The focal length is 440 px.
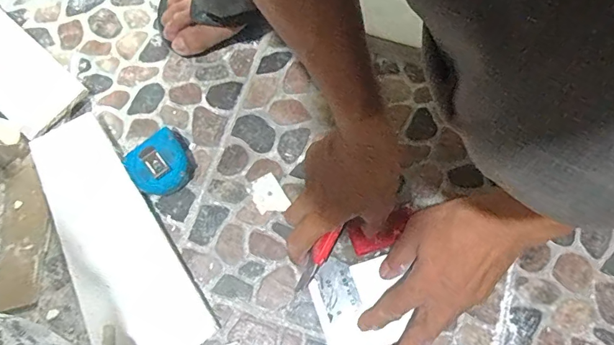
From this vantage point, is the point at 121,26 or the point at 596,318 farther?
the point at 121,26

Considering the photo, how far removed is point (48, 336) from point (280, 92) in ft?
1.066

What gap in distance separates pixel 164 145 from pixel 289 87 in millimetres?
155

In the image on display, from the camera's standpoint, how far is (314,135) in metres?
0.495

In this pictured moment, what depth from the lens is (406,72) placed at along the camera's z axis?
515mm

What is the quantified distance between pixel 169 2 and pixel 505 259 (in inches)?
17.65

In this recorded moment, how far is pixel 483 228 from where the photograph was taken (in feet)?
1.149

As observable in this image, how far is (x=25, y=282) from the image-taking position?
0.453m

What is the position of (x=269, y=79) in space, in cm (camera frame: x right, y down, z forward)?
(-4.5, -11.0, 51.7)

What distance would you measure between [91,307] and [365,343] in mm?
267

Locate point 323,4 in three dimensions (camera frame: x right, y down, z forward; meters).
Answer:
(0.010, -0.109, 0.279)

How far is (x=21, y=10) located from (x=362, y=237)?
50.7 centimetres

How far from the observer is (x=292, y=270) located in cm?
45.4

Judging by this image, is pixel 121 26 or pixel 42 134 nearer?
pixel 42 134

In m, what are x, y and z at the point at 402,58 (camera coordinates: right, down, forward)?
(0.114, -0.137, 0.518)

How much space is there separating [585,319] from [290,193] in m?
0.318

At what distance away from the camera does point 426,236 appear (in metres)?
0.371

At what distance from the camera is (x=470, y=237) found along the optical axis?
353mm

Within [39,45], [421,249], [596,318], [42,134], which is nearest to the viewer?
[421,249]

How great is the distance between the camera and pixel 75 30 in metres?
0.542

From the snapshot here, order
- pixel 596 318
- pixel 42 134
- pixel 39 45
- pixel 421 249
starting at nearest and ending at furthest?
pixel 421 249 → pixel 596 318 → pixel 42 134 → pixel 39 45

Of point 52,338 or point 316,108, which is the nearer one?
point 52,338

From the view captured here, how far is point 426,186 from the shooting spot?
47.3 centimetres
